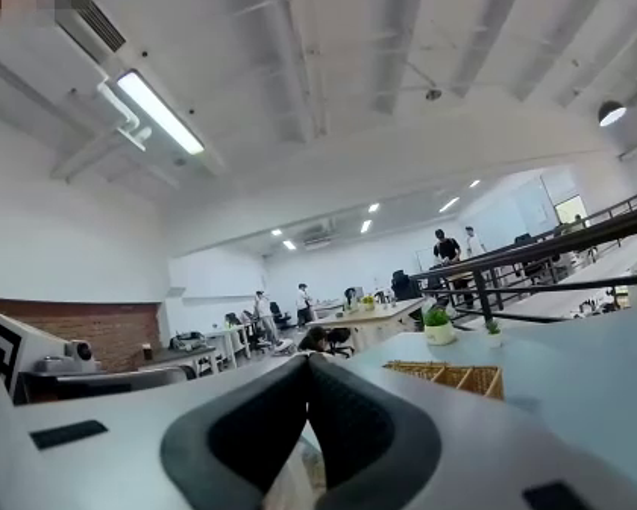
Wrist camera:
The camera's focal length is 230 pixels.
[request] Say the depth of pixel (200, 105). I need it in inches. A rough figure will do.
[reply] about 86 inches
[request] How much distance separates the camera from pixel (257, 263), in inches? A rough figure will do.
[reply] about 238 inches
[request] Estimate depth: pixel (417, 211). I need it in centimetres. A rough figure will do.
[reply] about 533 centimetres
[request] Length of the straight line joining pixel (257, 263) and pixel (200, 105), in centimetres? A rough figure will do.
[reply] about 434 centimetres
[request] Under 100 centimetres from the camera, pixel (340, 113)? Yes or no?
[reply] no
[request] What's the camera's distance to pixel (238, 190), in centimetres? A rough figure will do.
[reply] about 331 centimetres
